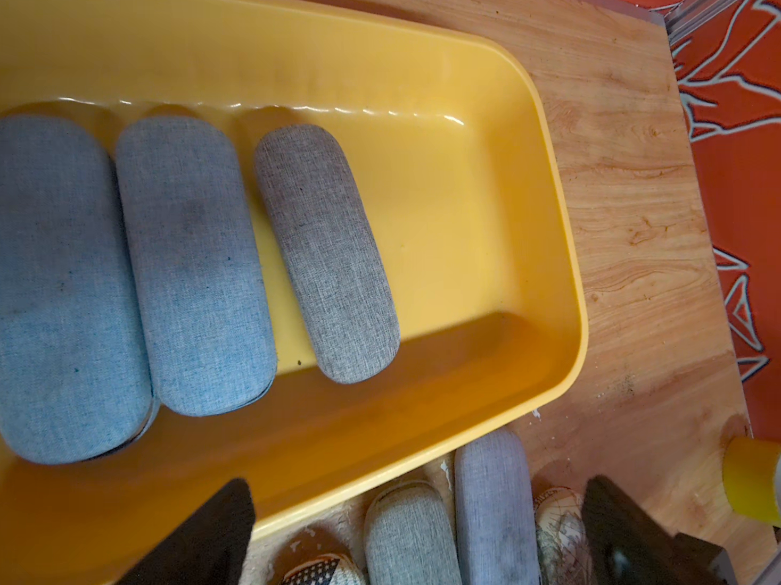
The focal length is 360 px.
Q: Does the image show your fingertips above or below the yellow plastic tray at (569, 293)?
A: below
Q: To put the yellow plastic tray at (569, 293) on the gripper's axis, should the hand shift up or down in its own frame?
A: down
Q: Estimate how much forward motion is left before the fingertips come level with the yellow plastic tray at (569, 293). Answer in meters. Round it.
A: 0.18 m
